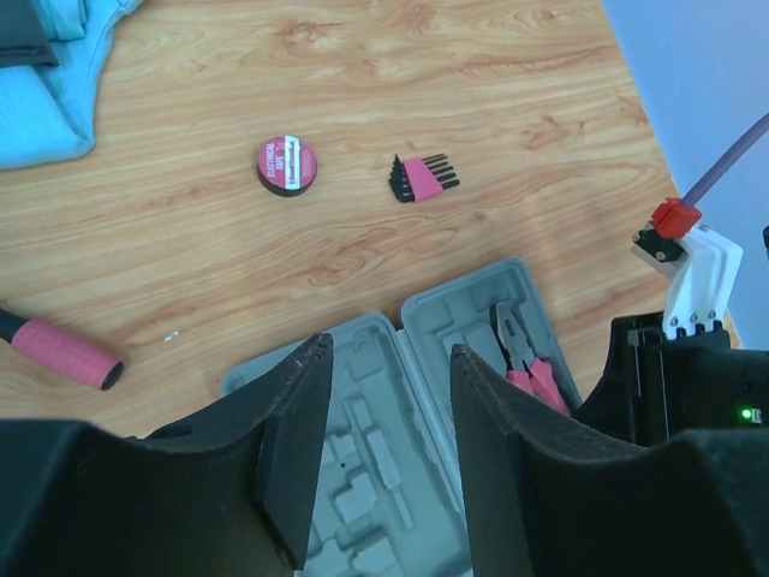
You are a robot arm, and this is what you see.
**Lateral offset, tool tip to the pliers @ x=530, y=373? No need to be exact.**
0.11 metres to the right

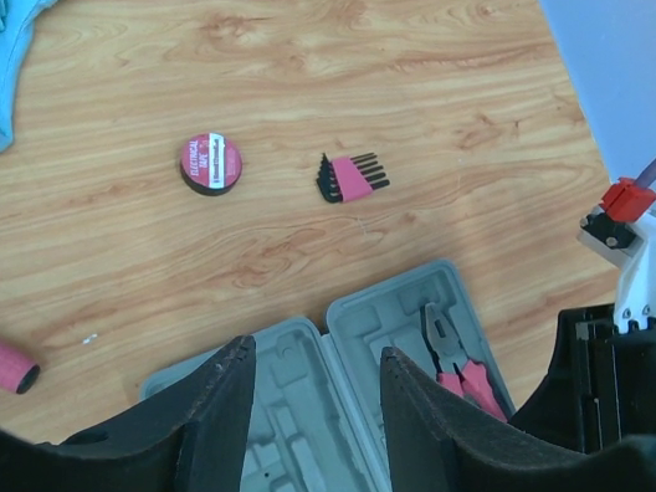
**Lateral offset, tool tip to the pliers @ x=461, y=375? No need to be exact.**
0.11 metres to the right

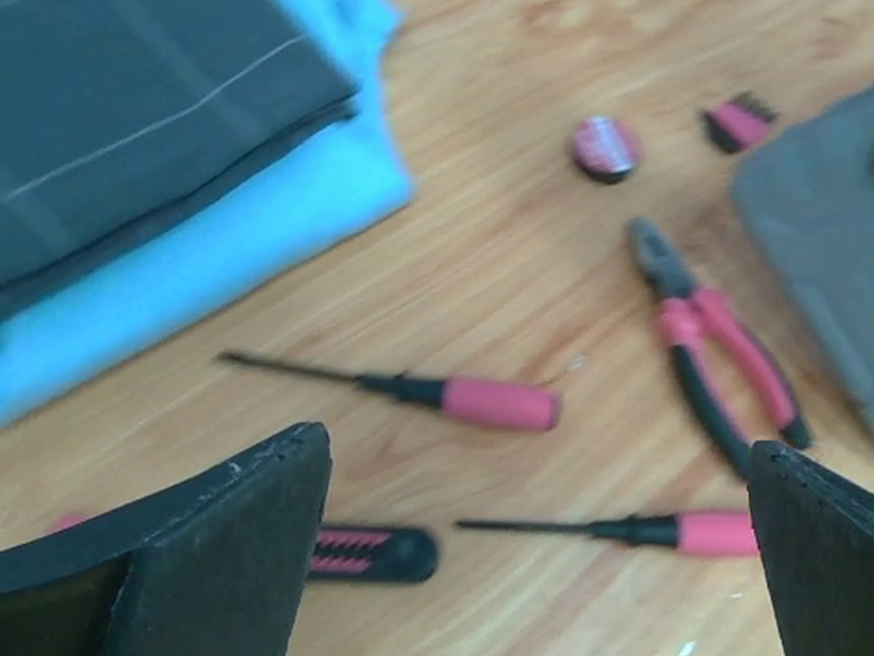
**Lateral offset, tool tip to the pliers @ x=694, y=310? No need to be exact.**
0.08 metres to the right

